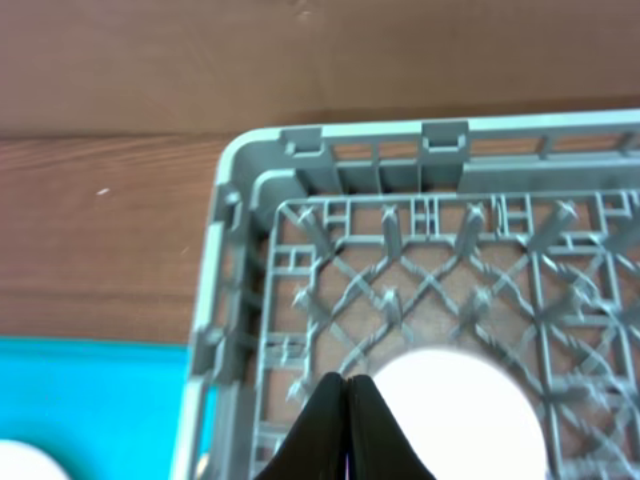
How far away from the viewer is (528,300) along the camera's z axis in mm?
305

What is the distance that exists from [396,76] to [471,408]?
0.790 feet

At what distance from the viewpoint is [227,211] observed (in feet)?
0.955

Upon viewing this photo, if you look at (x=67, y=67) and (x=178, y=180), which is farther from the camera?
(x=178, y=180)

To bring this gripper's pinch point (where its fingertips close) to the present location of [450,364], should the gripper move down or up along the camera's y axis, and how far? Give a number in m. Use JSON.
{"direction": "down", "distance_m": 0.030}

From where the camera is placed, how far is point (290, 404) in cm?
31.8

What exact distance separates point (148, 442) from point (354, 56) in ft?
1.073

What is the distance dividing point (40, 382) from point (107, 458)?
0.092 meters

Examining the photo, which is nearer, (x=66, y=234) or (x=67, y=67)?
(x=67, y=67)

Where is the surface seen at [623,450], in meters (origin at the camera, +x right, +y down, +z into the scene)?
(0.193, 0.134, 0.263)

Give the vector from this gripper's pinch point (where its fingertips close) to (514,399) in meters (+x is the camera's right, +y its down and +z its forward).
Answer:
(0.091, 0.045, 0.114)

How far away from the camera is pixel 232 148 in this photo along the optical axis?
29.4cm

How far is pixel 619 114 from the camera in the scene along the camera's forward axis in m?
0.249

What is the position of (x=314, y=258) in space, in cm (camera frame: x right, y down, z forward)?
(-0.4, 1.4, 34.2)

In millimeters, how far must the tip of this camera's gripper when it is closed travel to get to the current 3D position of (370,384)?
12

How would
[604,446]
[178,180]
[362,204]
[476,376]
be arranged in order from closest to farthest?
[476,376]
[604,446]
[362,204]
[178,180]

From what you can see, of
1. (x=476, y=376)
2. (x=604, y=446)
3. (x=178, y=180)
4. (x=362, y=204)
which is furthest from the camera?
(x=178, y=180)

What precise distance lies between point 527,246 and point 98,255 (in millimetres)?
370

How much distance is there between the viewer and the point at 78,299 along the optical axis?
39.7 centimetres

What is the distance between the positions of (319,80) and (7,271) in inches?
13.52

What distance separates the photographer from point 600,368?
28.0 cm

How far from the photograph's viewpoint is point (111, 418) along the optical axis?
1.140ft

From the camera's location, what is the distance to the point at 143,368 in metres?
0.356

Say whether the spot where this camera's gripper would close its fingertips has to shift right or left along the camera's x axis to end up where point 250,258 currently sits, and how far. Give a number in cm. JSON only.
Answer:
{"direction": "left", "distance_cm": 5.6}

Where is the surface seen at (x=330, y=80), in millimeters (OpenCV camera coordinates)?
(8, -126, 342)

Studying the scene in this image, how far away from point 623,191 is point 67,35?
43.1cm

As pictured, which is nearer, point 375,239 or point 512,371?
point 512,371
